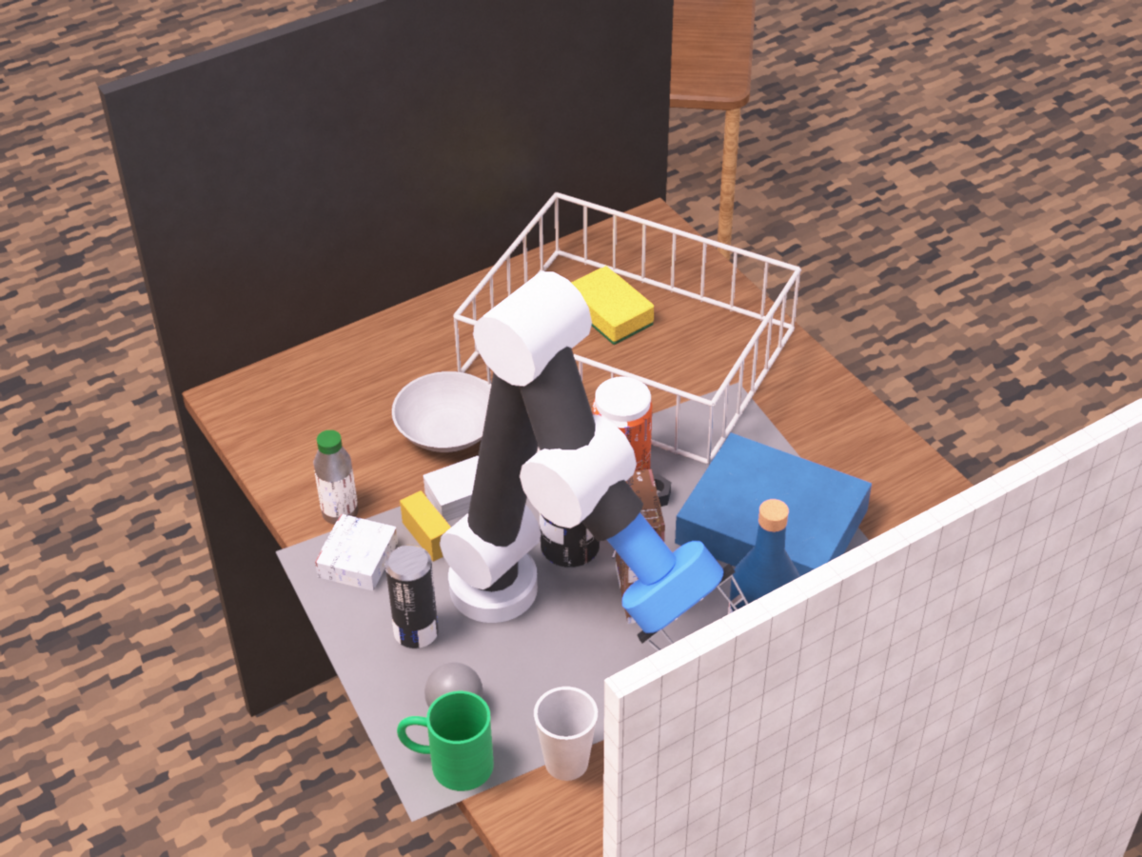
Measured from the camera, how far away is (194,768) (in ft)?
9.337

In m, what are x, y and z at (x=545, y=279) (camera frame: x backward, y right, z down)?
(-1.756, -0.025, -0.150)

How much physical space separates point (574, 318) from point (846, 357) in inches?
73.16

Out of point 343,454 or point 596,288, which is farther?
point 596,288

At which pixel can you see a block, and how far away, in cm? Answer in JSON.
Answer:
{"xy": [423, 523], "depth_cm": 215.8}

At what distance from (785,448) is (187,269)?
81.4 cm

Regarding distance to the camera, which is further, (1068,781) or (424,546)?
(424,546)

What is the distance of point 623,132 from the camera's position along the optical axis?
8.366ft

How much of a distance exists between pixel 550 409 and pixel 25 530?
177.5 centimetres

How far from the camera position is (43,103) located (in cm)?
416.7

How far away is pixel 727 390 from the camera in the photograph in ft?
7.367

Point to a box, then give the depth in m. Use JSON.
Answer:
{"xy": [760, 478], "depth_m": 2.193}

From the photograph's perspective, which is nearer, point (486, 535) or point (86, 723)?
point (486, 535)

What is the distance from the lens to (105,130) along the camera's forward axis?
160.90 inches

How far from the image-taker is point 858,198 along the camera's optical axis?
3.883 metres

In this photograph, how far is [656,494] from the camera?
6.606 ft

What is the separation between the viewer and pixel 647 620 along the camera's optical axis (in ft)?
5.950

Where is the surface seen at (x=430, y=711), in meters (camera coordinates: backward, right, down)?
(-1.901, -0.153, 0.308)

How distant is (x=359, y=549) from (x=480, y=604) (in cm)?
17.6
